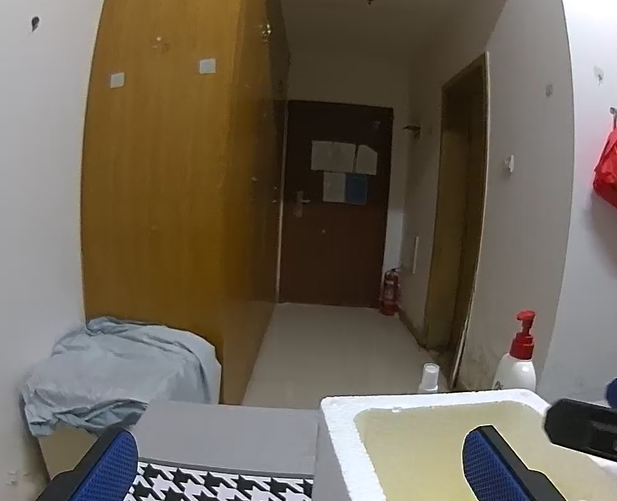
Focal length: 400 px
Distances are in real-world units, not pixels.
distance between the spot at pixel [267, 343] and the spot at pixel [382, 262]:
163.8 centimetres
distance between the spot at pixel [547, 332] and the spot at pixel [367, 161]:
281.0 centimetres
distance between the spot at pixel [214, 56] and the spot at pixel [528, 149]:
138.1 centimetres
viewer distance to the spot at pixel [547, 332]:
134.4 centimetres
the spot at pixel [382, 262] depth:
397.6 centimetres
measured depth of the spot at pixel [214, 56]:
130.3 centimetres
